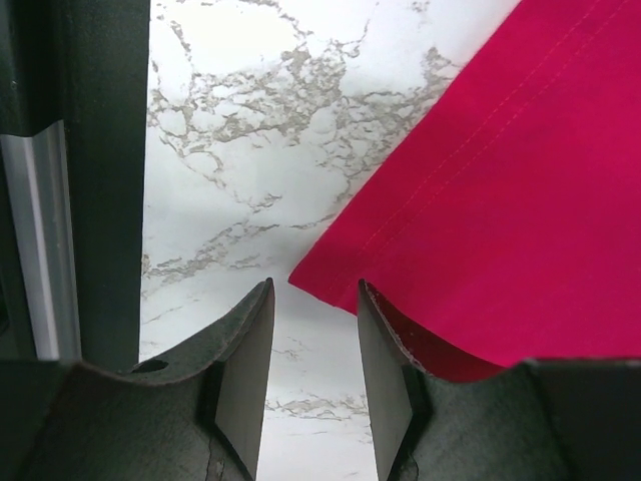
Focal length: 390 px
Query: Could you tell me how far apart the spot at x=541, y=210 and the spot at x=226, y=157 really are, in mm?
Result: 115 millimeters
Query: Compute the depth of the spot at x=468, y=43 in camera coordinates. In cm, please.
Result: 11.4 centimeters
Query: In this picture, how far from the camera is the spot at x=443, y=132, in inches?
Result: 5.0 inches
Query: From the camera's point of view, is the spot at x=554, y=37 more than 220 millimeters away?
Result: Nope
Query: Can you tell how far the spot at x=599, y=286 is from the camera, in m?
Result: 0.160 meters
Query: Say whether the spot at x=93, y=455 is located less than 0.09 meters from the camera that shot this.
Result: Yep
